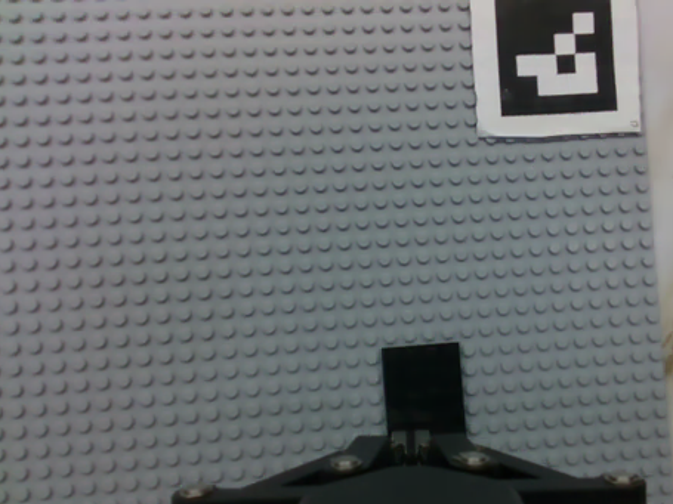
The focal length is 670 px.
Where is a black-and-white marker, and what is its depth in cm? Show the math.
Location: (556, 65)
Edges: (474, 68), (638, 68)
Span in pixels = 638 - 474 = 164 px
True span ≈ 7.1 cm
Depth = focal length * true span / span in pixels = 670 * 7.1 / 164 = 29.0 cm
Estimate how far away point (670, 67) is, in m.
0.291
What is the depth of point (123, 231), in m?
0.262
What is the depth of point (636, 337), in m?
0.285
